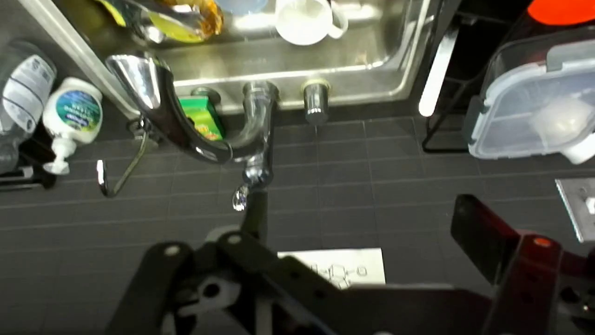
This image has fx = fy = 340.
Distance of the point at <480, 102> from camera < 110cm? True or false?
True.
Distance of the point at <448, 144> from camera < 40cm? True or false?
False.
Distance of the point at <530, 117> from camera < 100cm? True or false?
True.
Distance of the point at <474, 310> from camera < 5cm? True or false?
False.
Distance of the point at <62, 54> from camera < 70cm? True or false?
True.
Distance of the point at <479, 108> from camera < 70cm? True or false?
True.
